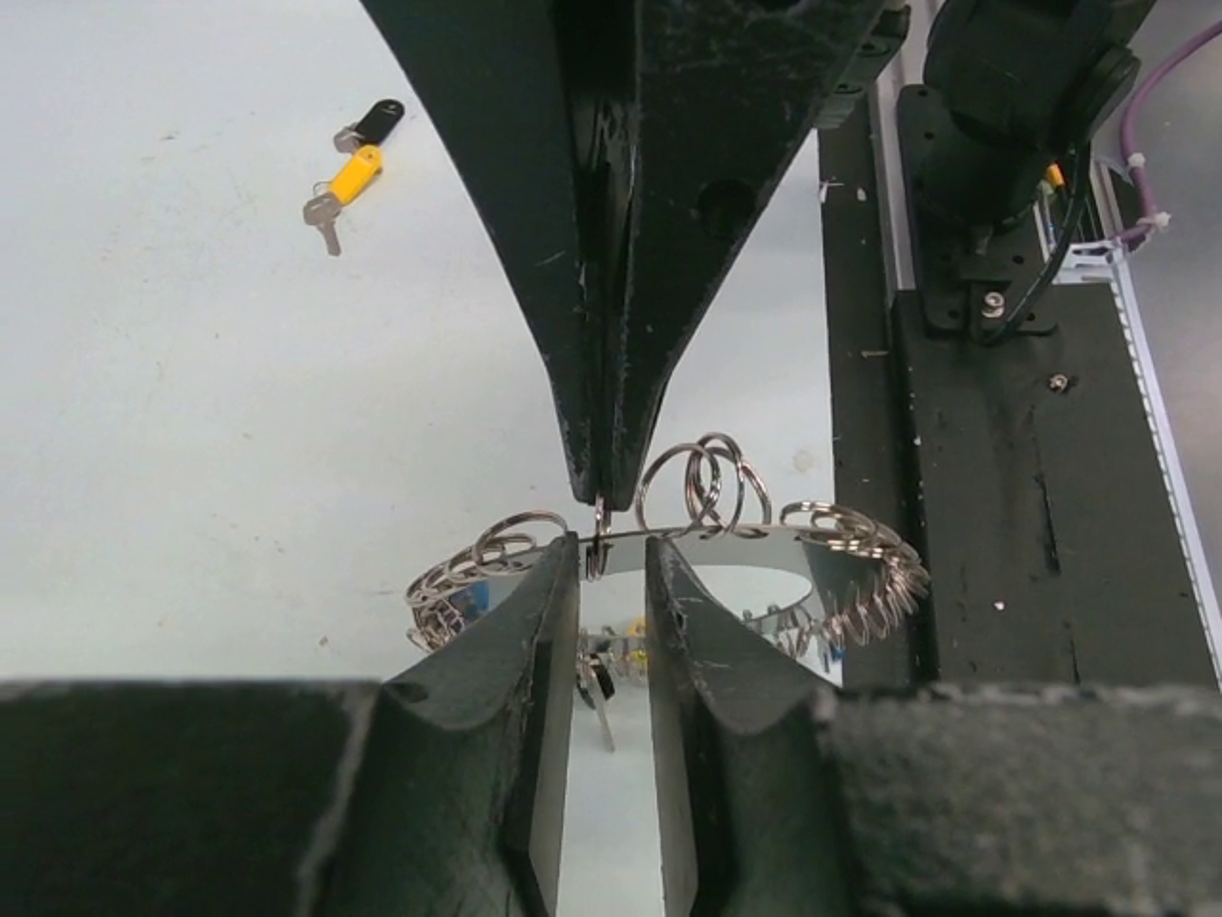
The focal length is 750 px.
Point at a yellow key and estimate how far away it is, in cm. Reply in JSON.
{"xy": [363, 167], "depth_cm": 49.8}
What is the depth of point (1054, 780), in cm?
3.2
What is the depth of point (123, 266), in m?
0.49
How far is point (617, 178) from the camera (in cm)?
10.6
